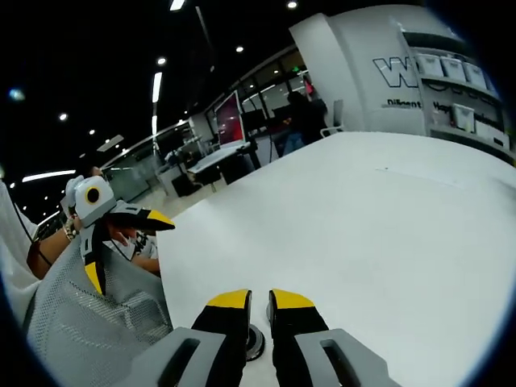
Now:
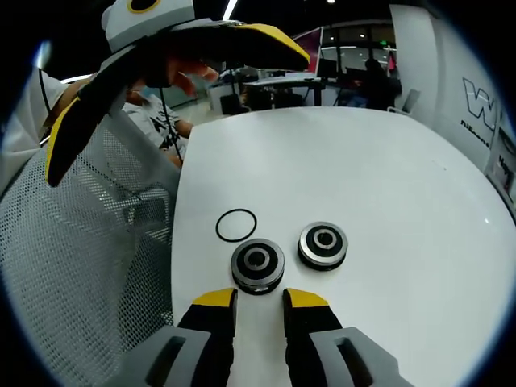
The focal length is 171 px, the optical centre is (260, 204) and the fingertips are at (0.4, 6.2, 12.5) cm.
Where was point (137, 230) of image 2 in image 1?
[138, 332]
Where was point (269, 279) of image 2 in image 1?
[254, 350]
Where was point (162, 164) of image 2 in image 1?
[137, 274]
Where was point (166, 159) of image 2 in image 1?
[140, 270]
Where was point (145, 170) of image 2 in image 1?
[126, 283]
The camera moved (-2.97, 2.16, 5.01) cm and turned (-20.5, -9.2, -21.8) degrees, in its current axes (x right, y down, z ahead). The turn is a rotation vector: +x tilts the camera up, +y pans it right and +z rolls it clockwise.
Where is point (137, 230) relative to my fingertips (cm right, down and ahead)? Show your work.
Same point in image 1: (138, 332)
Lens distortion: too large to triangulate
Depth ≈ 15.8 cm
Right of the camera ≈ -14.1 cm
Down from the camera ≈ 3.0 cm
From the fingertips = (right, down, depth) - fingertips = (-14.1, 3.0, 15.8) - (0.4, 6.2, 12.5) = (-14.5, -3.2, 3.3) cm
If I closed now, would that point be between the fingertips? no
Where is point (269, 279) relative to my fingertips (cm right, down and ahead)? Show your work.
Same point in image 1: (254, 350)
Lens distortion: too large to triangulate
Depth ≈ 11.4 cm
Right of the camera ≈ 0.7 cm
Down from the camera ≈ 5.4 cm
From the fingertips = (right, down, depth) - fingertips = (0.7, 5.4, 11.4) - (0.4, 6.2, 12.5) = (0.3, -0.8, -1.1) cm
If I closed now, would that point be between the fingertips? yes
